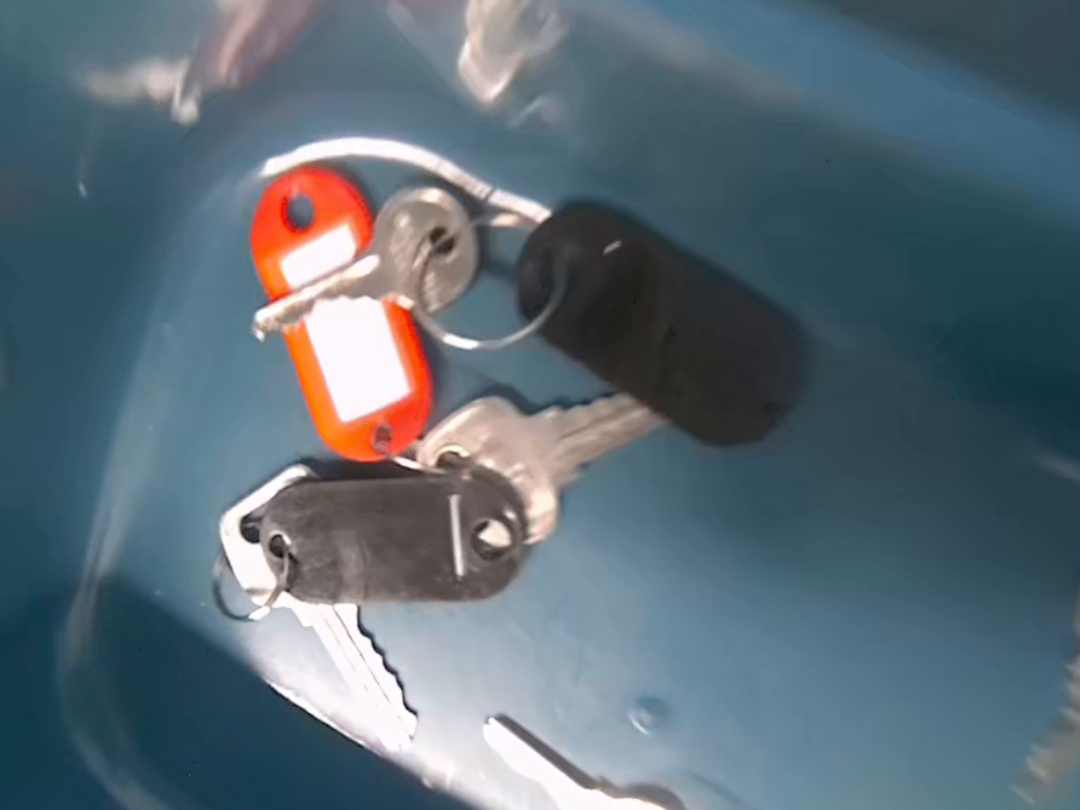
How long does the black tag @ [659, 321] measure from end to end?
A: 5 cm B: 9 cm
A
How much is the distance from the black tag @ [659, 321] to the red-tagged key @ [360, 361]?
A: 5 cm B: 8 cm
A
